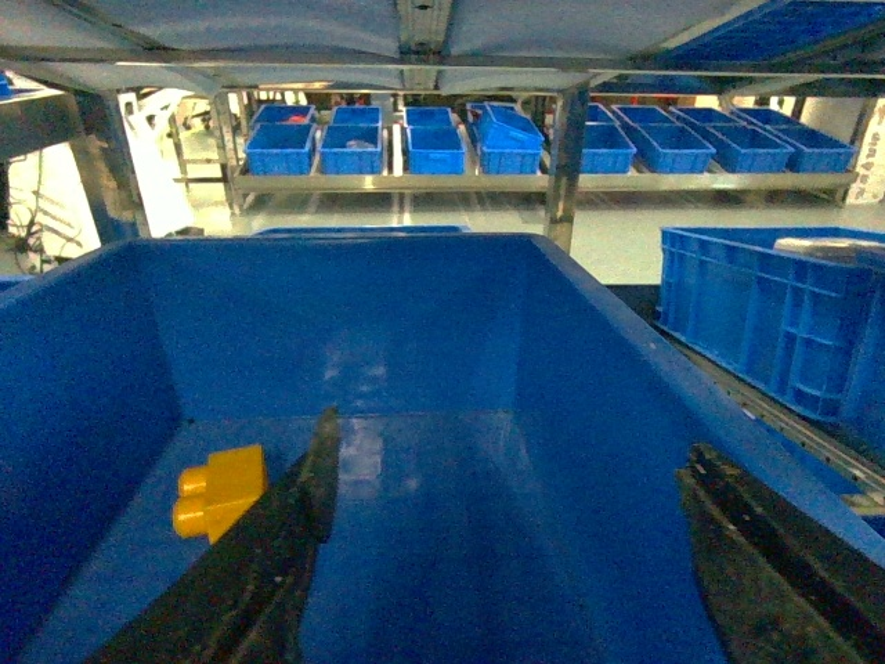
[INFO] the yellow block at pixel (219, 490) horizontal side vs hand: left
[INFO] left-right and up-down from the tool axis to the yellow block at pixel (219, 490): 16.0 centimetres left; 19.6 centimetres down
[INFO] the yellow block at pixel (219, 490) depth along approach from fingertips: 18.9 centimetres
